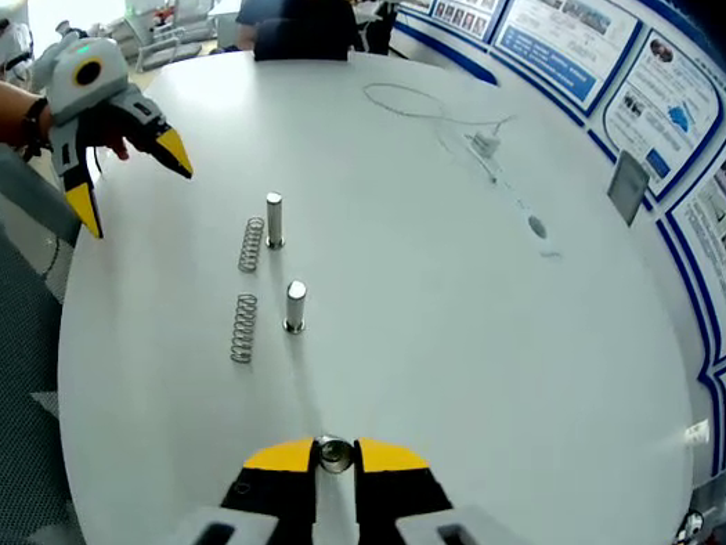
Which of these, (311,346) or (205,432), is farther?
(311,346)

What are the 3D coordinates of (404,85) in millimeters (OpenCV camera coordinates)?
(102, -427, 561)

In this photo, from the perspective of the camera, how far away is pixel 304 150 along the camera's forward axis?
1.112 ft

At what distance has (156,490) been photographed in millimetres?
122

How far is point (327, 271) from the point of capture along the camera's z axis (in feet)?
0.824

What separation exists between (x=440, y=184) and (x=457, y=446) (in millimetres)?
304

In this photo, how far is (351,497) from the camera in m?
0.159

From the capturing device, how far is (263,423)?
173 mm

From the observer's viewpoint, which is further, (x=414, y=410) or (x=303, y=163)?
(x=303, y=163)

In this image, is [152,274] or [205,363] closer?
[205,363]

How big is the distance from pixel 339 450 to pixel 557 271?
37.7 centimetres

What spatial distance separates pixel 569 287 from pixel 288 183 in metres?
0.387

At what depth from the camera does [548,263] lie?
0.345 meters

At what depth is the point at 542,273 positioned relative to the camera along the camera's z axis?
0.330m

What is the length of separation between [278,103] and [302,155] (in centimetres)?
16.3

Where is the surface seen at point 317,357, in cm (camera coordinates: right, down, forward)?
(-3.4, 6.3, 20.9)

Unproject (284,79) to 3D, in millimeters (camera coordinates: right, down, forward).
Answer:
(-141, -381, 464)

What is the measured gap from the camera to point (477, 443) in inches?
7.84

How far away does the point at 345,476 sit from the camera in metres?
0.166

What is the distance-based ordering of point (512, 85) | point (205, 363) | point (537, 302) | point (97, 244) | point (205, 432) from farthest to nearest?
point (512, 85) > point (537, 302) > point (97, 244) > point (205, 363) > point (205, 432)

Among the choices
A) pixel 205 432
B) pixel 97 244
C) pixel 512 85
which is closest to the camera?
pixel 205 432

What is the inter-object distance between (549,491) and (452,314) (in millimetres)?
217

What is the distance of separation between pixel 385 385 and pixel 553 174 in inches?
23.92
